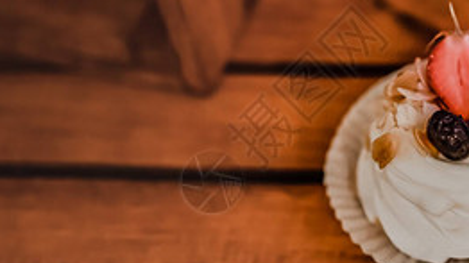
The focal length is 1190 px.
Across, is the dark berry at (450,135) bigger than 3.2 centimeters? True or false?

false

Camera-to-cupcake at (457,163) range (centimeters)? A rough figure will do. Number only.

32

